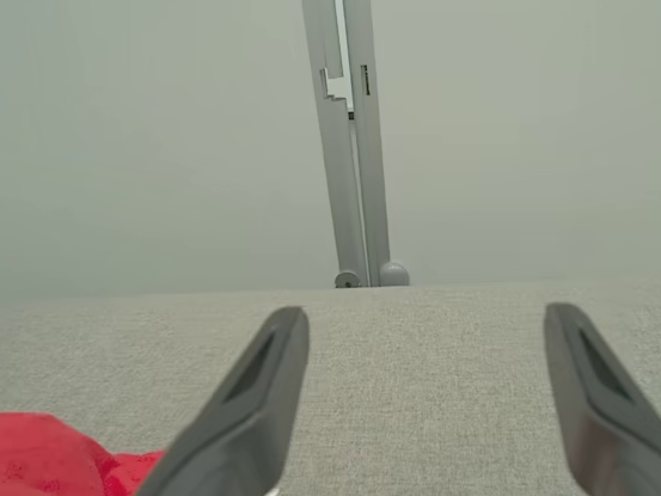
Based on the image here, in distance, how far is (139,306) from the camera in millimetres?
483

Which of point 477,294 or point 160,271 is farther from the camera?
point 160,271

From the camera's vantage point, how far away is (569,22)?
605 millimetres

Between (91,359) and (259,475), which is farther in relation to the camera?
(91,359)

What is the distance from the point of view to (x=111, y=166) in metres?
0.760

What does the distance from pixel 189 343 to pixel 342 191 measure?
363mm

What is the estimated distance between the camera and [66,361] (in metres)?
0.408

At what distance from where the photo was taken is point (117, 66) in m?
0.709

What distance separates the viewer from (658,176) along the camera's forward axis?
2.133 ft

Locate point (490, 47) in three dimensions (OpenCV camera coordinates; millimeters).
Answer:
(174, -218, 631)

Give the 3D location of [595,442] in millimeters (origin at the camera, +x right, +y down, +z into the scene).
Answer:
(38, 28, 79)

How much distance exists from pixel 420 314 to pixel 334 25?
387 millimetres

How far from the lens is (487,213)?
0.711 metres

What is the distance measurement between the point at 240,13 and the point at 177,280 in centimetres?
35.0

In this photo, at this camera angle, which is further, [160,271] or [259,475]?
[160,271]

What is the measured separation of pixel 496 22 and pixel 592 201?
0.237 metres

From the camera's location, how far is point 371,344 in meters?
0.376

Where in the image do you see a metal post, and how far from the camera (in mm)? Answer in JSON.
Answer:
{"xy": [344, 87], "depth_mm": 682}
